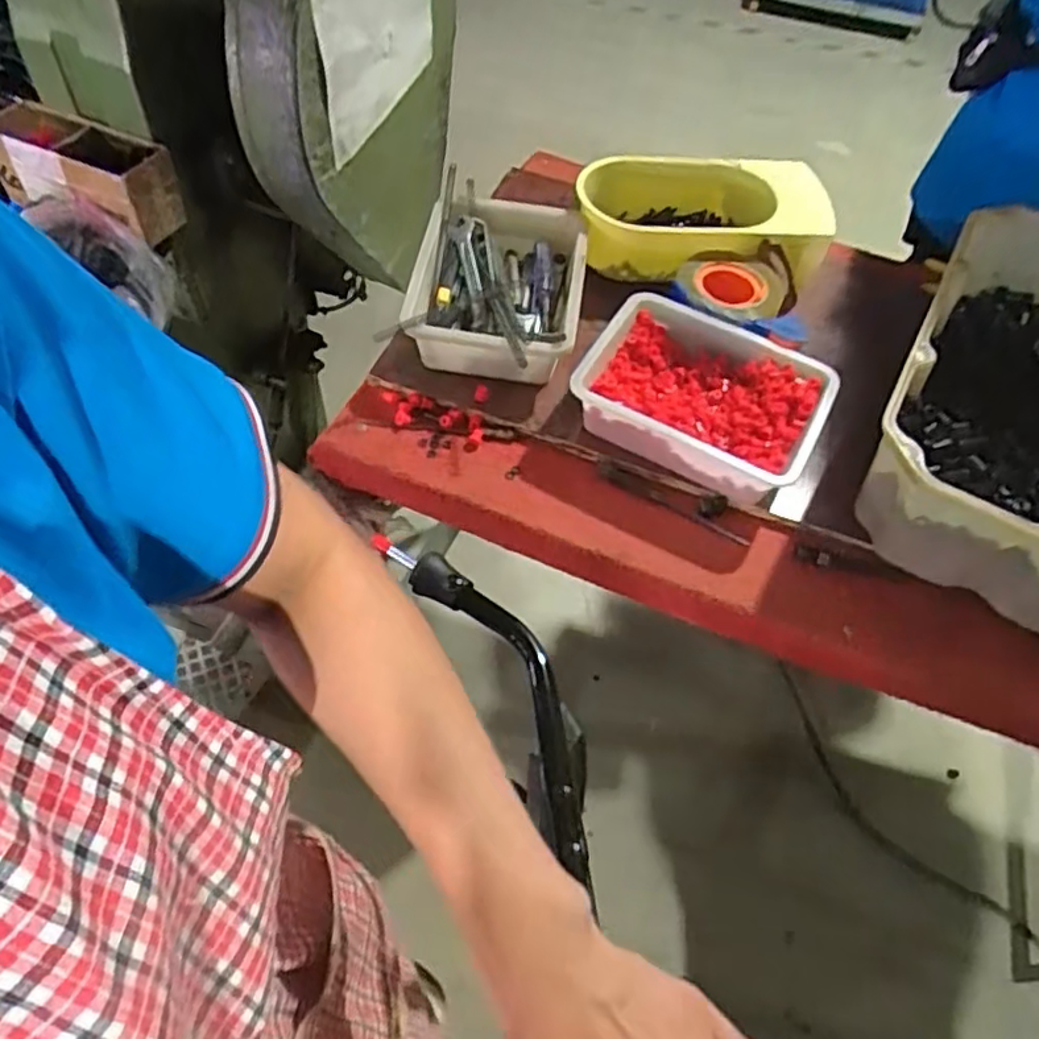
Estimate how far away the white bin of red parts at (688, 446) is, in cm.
80.3
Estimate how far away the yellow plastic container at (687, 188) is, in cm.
92.7
